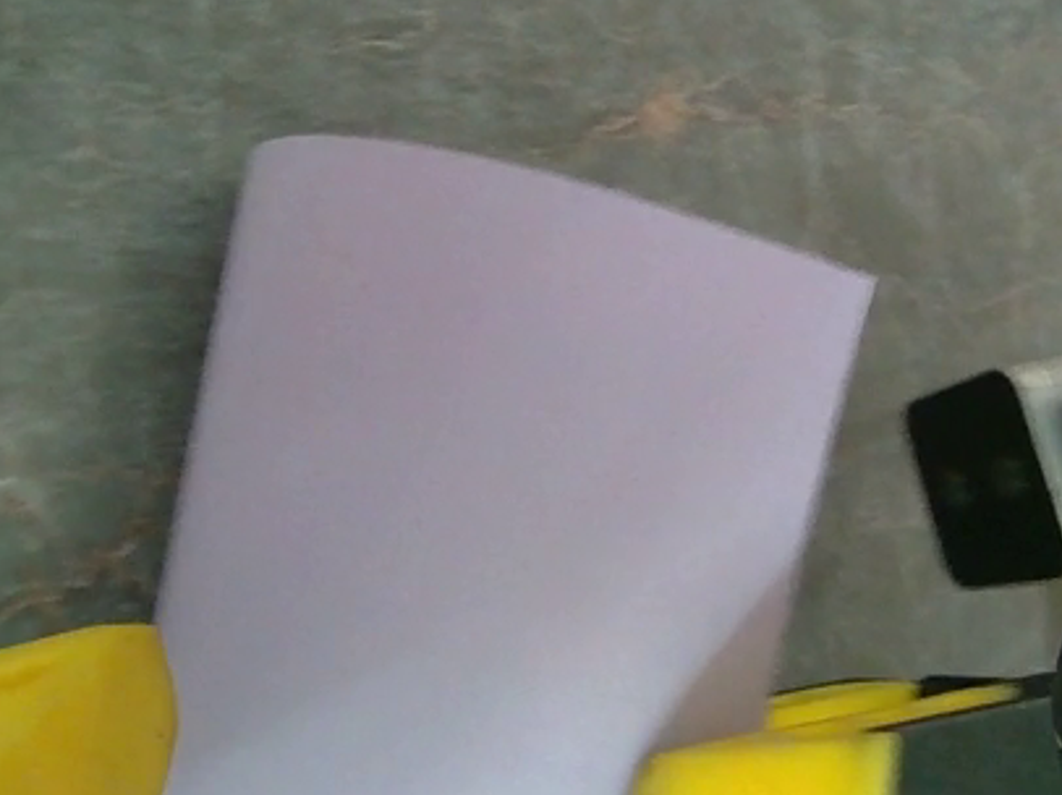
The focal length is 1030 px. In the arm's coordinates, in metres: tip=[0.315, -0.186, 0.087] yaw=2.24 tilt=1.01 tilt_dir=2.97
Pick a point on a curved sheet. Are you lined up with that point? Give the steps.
Curved sheet: pixel (503, 503)
Where the gripper would land if it went straight down: (293, 620)
Gap right in the image ~ 0.022 m
Gap up in the image ~ 0.013 m
Image right, in the arm's axes = (cos(yaw), sin(yaw)) = (cos(2.24), sin(2.24)) = (-0.620, 0.784)
Image up, in the arm's axes = (-sin(yaw), cos(yaw)) = (-0.784, -0.620)
Move = gap right * image right + gap up * image up = 0.022 * (-0.620, 0.784) + 0.013 * (-0.784, -0.620) = (-0.024, 0.009) m
Target = tip + move = (0.315, -0.186) + (-0.024, 0.009) = (0.291, -0.177) m
Length of the move = sqrt((-0.024)**2 + 0.009**2) = 0.026 m
Lined up (within 0.02 m)? 0.026 >= 0.02, so no
